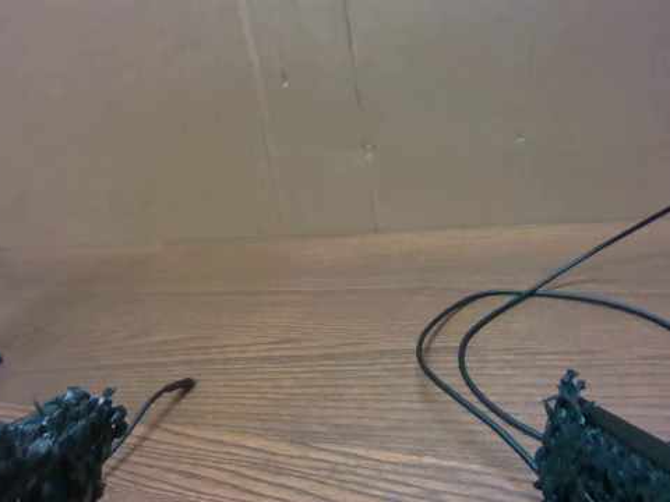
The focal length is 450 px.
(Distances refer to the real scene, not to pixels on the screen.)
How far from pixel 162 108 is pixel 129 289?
27.5cm

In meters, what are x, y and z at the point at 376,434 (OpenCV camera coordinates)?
(0.030, 0.133, 0.328)

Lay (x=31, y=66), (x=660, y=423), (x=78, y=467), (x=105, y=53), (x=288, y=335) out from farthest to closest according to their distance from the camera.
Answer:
(x=31, y=66)
(x=105, y=53)
(x=288, y=335)
(x=660, y=423)
(x=78, y=467)

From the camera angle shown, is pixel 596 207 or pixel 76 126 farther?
pixel 76 126

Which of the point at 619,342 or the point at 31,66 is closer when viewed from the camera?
the point at 619,342

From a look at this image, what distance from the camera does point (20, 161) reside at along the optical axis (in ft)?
2.658

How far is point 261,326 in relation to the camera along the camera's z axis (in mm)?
485

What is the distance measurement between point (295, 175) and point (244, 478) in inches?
17.34

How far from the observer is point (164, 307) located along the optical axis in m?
0.568

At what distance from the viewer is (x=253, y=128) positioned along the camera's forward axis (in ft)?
2.129

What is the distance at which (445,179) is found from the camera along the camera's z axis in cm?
59.9

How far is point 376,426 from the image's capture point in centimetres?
33.5

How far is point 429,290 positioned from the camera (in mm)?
491

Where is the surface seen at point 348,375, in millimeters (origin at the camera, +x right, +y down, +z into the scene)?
(11, 107, 390)

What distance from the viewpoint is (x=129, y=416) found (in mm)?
394

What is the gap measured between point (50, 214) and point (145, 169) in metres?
0.259

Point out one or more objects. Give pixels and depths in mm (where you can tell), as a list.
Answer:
- cardboard wall (335, 112): 605 mm
- cable (501, 413)

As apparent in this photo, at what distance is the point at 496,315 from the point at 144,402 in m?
0.333
